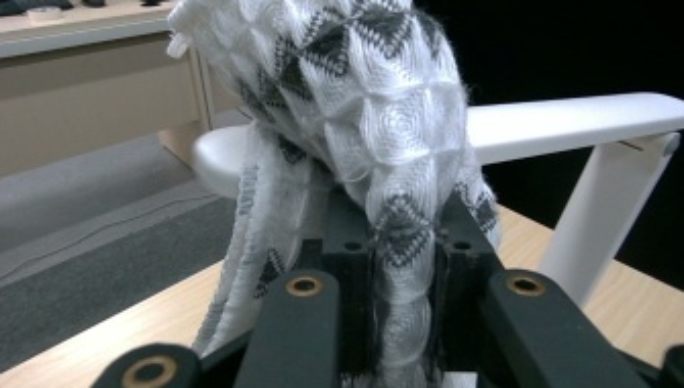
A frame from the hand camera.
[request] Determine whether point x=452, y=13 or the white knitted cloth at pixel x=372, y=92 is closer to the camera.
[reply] white knitted cloth at pixel x=372, y=92
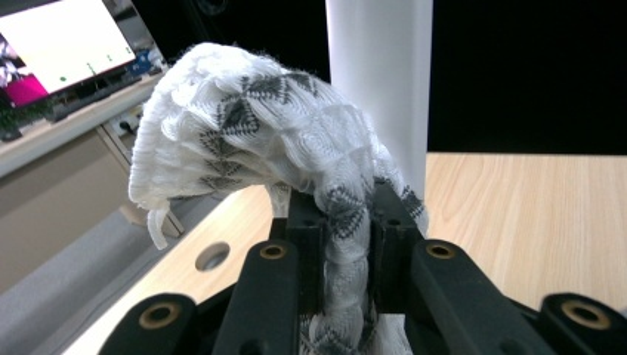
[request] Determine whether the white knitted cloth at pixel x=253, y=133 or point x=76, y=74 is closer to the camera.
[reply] white knitted cloth at pixel x=253, y=133
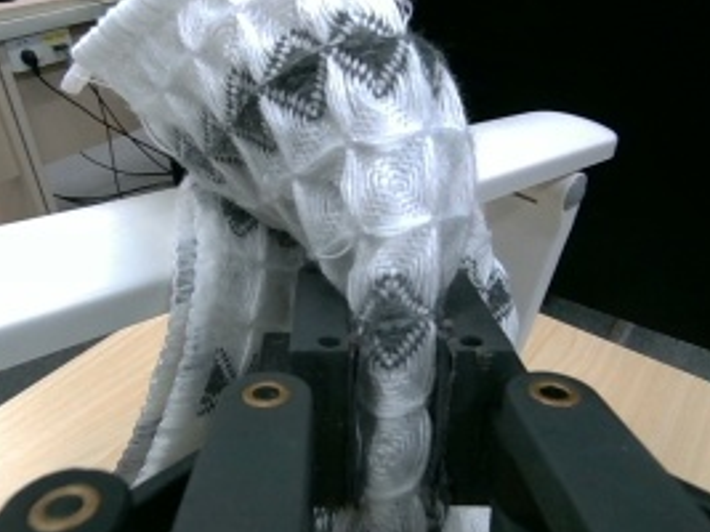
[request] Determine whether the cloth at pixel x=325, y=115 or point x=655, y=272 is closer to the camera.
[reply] cloth at pixel x=325, y=115
